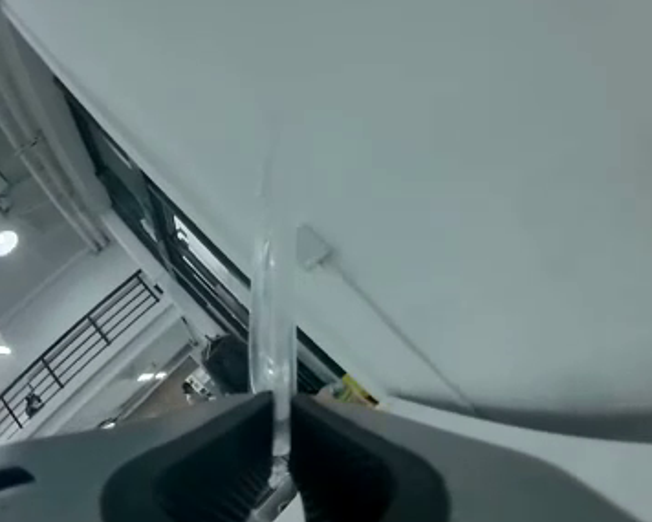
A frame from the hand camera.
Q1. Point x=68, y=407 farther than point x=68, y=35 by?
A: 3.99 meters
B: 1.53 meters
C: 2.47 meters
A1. C

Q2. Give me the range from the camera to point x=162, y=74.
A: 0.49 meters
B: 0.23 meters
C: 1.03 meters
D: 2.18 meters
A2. A

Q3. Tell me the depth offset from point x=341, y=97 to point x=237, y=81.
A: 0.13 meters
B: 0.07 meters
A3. B

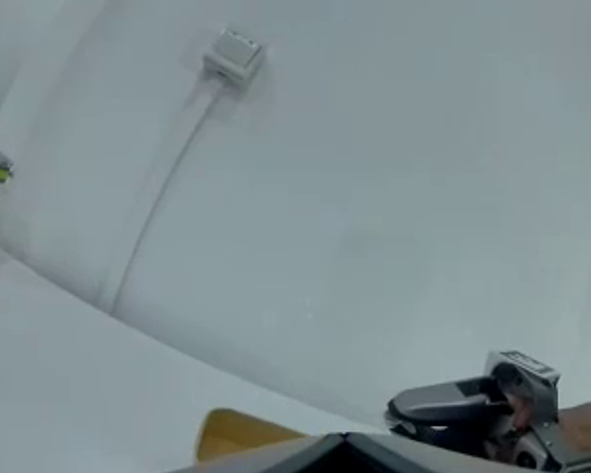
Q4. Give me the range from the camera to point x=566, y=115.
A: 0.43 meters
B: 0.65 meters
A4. B

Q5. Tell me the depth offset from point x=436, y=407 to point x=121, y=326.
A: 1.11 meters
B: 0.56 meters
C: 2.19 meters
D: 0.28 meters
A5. D

